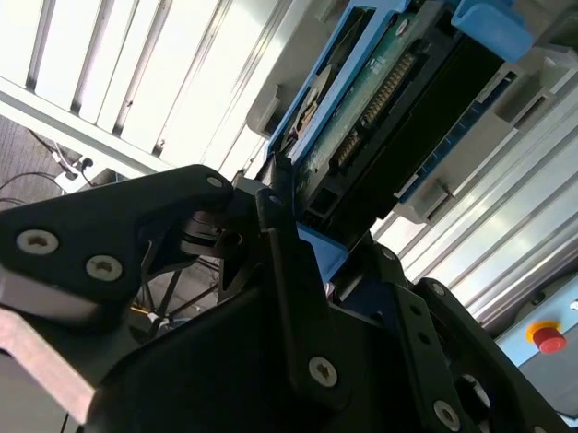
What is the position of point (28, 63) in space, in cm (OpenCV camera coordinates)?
(-22.6, -13.3, 31.1)

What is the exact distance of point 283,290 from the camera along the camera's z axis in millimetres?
78

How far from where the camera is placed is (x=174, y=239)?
0.339 ft

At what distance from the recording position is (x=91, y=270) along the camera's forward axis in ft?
0.215

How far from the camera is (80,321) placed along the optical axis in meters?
0.062

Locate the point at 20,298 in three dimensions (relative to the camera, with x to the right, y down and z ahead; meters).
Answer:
(-0.045, 0.014, 0.060)

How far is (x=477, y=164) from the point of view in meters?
0.345

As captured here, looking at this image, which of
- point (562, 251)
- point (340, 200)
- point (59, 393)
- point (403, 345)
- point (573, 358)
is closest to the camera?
point (59, 393)

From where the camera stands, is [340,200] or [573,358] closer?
[340,200]

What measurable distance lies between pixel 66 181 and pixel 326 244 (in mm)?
1404

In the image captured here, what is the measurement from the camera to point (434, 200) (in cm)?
34.3

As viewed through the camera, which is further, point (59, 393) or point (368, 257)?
point (368, 257)

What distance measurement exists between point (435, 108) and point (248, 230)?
6.7 centimetres

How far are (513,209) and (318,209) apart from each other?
335mm

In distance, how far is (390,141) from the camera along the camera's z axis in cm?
11.5

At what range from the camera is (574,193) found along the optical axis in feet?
1.201

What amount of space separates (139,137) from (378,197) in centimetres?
28.9

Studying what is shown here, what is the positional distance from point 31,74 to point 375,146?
0.341 m

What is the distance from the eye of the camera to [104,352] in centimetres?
6.2

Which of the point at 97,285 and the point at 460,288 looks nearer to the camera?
the point at 97,285

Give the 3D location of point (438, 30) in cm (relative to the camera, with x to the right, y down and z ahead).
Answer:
(4.1, -5.1, 10.0)

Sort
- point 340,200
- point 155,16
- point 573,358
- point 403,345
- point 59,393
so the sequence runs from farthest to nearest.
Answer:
point 573,358 > point 155,16 > point 340,200 > point 403,345 > point 59,393

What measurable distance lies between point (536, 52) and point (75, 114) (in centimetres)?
39.8
